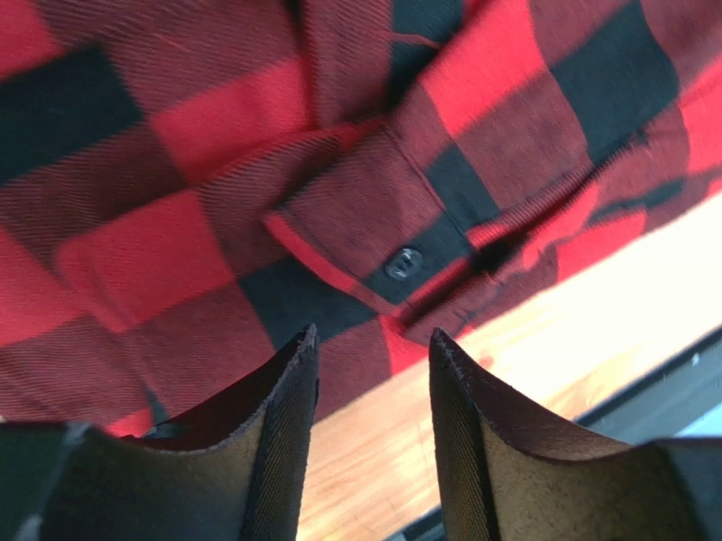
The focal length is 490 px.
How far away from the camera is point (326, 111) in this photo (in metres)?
0.13

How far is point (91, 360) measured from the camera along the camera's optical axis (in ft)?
0.46

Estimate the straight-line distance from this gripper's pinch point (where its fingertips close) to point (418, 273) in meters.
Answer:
0.03

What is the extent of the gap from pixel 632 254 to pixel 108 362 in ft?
0.78

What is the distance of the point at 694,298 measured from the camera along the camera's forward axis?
30.9 centimetres

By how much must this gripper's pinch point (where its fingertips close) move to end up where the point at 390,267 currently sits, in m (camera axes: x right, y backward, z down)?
(0.006, -0.006, -0.021)

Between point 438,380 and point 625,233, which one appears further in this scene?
point 625,233

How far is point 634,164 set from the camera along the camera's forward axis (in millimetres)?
166

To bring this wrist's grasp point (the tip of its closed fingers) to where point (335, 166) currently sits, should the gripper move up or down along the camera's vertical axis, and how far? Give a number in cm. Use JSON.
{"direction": "up", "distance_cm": 4.9}

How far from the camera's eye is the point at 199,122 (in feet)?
0.39

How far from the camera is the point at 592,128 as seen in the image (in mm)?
152

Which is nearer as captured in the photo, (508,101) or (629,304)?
(508,101)

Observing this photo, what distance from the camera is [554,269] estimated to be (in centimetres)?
19.8

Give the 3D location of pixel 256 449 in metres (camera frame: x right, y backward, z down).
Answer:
(-0.015, -0.069, 0.025)

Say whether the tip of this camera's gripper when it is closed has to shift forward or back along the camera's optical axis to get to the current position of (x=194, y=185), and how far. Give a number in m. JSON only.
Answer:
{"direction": "back", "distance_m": 0.025}

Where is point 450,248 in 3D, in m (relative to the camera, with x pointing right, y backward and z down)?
(0.029, -0.160, -0.007)

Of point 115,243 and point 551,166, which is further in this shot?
point 551,166

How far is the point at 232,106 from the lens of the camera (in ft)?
0.39

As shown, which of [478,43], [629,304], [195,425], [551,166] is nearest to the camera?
[195,425]

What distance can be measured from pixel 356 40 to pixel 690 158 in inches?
5.30

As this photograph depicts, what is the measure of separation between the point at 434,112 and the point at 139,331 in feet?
0.34

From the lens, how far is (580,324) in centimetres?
26.3

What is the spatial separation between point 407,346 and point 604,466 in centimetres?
15.7

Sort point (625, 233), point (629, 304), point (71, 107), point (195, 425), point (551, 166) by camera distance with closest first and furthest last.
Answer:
point (195, 425), point (71, 107), point (551, 166), point (625, 233), point (629, 304)

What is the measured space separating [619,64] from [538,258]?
0.07 meters

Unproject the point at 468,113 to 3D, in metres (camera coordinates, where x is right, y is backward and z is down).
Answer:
(0.030, -0.136, -0.044)

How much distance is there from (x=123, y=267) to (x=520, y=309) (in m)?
0.17
